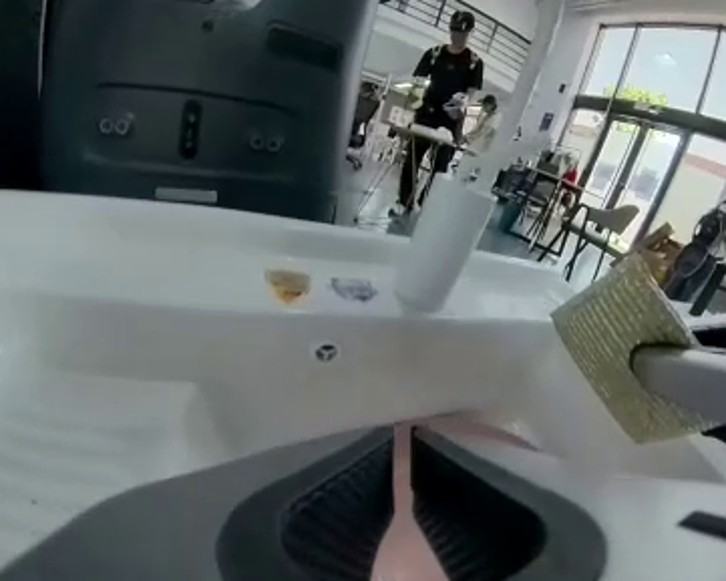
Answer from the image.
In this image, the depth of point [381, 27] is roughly 428.6 cm.
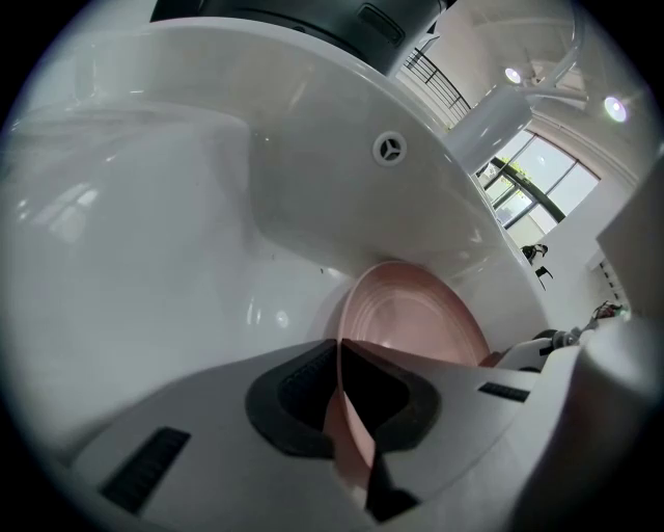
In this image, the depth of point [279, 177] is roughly 10.1 cm.
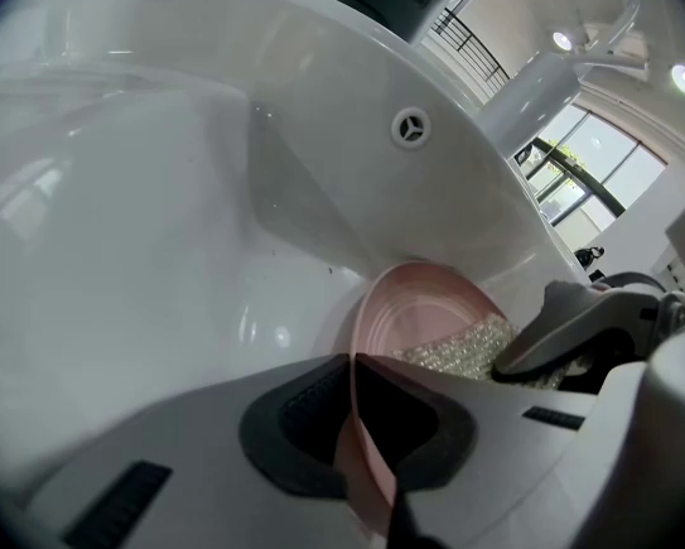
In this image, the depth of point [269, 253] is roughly 12.2 cm.
